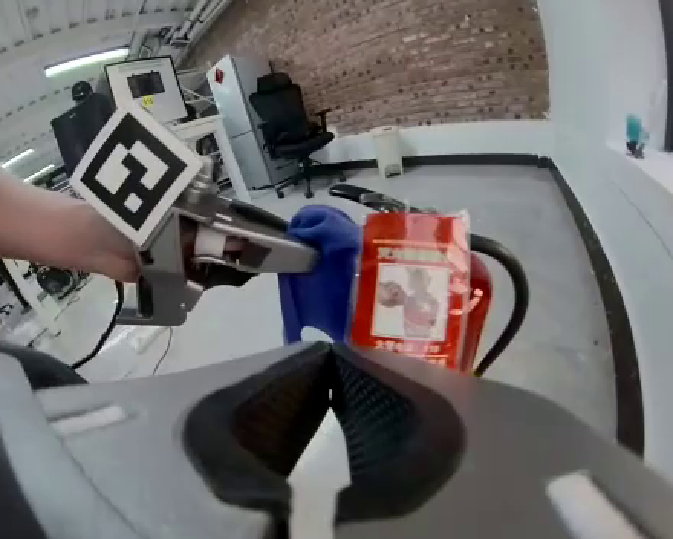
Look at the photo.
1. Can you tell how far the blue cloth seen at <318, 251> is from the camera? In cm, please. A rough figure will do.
Approximately 19 centimetres
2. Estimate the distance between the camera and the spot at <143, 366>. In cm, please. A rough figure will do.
Approximately 73 centimetres
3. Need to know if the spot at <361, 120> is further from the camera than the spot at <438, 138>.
Yes
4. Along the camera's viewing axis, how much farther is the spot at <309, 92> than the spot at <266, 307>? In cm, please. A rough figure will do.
Approximately 117 centimetres
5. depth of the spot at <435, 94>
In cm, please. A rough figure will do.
Approximately 146 centimetres
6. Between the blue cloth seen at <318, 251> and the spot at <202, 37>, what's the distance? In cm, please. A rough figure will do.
Approximately 453 centimetres
